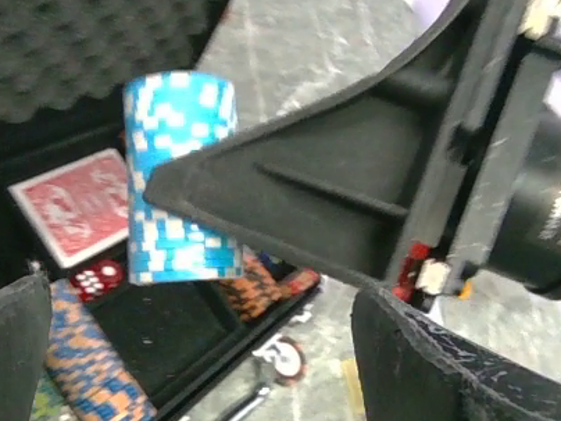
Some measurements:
So how far away from us is the spot at (440, 374) in this picture in millimetres? Format: JSON -> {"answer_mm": 90}
Figure out whether the spot at (545, 256) or the spot at (293, 50) is nearer the camera. Format: JSON -> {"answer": "spot at (545, 256)"}
the spot at (350, 4) vs the spot at (193, 349), which is further away
Format: JSON -> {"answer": "spot at (350, 4)"}
Give me the depth of the spot at (256, 234). I need it in millimetres. Format: JSON -> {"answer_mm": 181}
please estimate depth for the spot at (88, 289)
I need it in millimetres. Format: JSON -> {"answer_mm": 375}
